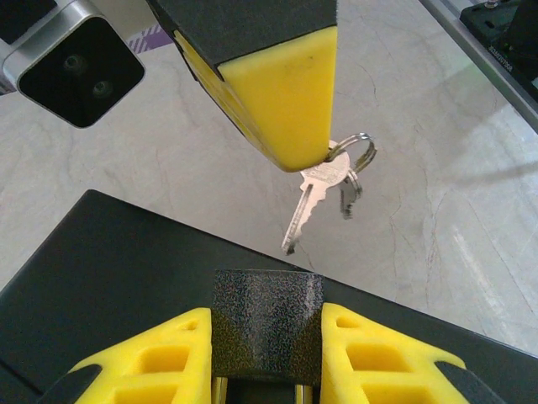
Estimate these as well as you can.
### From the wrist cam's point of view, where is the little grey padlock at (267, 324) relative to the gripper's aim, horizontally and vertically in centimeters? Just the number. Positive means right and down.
[0.0, -0.6]

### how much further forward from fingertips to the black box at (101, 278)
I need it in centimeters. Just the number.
2.8

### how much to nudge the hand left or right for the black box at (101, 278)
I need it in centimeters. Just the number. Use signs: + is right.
-6.0

